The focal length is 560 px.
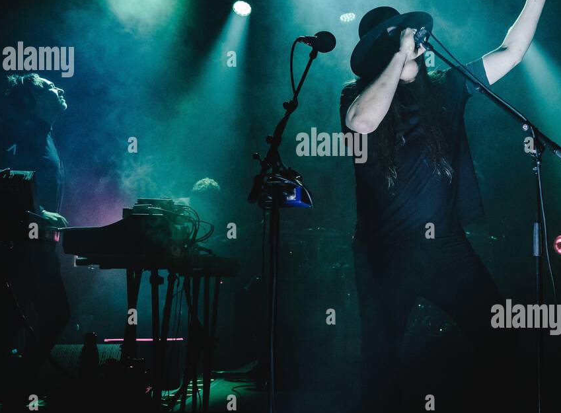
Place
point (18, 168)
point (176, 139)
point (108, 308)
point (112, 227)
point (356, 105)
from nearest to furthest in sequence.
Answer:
point (356, 105) → point (112, 227) → point (18, 168) → point (108, 308) → point (176, 139)

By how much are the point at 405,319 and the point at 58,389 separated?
270 cm

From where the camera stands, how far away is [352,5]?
825cm

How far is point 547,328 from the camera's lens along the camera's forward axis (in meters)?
5.87

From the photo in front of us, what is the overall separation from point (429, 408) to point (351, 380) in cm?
150

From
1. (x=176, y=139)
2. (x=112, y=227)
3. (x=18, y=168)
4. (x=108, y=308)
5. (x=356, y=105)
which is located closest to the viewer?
(x=356, y=105)

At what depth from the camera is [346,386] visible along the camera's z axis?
18.1ft

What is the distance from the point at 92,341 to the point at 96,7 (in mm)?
5404

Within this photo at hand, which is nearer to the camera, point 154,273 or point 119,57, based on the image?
point 154,273

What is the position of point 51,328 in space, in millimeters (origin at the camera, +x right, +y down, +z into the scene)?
(-1682, 899, 4404)

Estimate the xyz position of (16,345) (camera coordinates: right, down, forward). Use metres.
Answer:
(-2.52, 1.33, 5.75)

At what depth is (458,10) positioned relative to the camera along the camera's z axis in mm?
8313

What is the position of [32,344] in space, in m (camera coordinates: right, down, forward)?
(-1.87, 1.04, 4.53)

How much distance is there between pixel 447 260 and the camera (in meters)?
2.26

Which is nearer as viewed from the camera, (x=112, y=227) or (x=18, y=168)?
(x=112, y=227)

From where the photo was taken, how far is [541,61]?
840cm

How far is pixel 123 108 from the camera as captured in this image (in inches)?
338

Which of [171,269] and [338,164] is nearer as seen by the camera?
[171,269]

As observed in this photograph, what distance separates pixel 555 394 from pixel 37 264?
443cm

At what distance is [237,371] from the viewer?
638cm

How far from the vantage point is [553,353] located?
19.0 feet

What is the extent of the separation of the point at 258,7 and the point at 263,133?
78.9 inches

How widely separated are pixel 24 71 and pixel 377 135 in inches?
263
